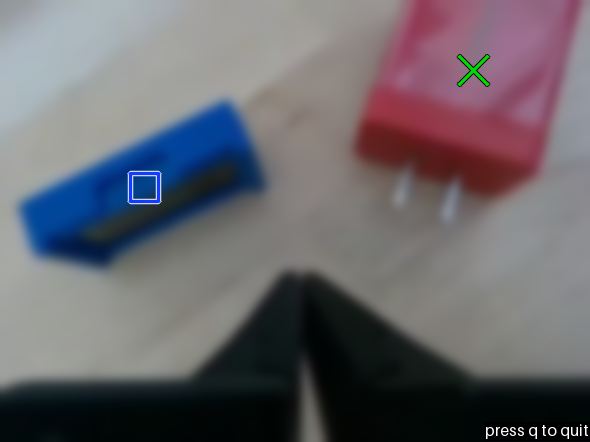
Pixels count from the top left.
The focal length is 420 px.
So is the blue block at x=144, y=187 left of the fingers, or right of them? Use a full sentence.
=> For alignment with the blue block at x=144, y=187, the direction of travel is left.
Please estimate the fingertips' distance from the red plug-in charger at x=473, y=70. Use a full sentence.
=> Measured from the fingertips, the red plug-in charger at x=473, y=70 is 2.8 inches away.
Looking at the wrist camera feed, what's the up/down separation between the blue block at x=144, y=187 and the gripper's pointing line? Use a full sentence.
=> In the end effector frame, the vertical misalignment between the approach axis and the blue block at x=144, y=187 is 1.0 inches up.
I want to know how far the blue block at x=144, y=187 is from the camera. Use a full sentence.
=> From the viewpoint of this photo, the blue block at x=144, y=187 is 4.1 inches away.
